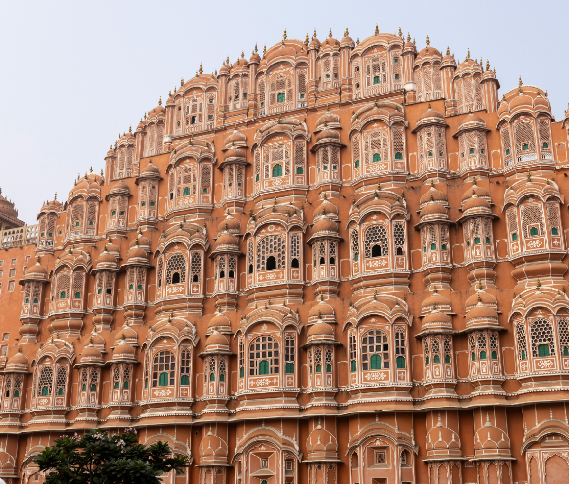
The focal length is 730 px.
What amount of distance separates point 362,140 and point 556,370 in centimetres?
1613

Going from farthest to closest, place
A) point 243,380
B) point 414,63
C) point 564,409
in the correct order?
1. point 414,63
2. point 243,380
3. point 564,409

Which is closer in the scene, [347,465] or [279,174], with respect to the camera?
[347,465]

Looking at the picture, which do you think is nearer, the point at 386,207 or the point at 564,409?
the point at 564,409

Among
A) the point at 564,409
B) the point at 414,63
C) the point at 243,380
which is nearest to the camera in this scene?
the point at 564,409

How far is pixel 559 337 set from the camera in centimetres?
3133

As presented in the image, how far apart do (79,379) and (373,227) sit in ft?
58.8

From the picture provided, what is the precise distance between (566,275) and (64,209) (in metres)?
30.9

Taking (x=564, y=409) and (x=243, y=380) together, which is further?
(x=243, y=380)

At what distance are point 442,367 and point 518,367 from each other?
3272 mm

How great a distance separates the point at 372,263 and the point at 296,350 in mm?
5811

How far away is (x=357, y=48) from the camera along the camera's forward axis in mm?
43562

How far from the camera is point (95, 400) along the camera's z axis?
3938cm

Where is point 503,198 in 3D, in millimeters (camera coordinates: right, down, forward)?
(10808, -2138, 35969)

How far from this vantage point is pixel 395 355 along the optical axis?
33.5 m

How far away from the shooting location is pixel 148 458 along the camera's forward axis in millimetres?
28594

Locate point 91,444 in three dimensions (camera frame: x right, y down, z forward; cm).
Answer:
(-698, 732, 2642)

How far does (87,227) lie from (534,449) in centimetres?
2930

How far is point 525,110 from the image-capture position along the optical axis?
3697 centimetres

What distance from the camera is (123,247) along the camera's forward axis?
4416 cm

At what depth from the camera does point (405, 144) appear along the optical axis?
130 feet

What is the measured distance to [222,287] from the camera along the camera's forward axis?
3950cm

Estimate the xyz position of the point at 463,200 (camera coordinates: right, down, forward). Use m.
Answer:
(8.96, -2.06, 36.62)
